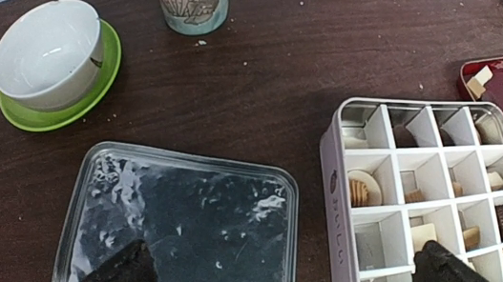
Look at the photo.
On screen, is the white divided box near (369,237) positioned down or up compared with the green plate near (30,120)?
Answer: Down.
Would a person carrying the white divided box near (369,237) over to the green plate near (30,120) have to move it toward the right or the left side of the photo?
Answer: Left.
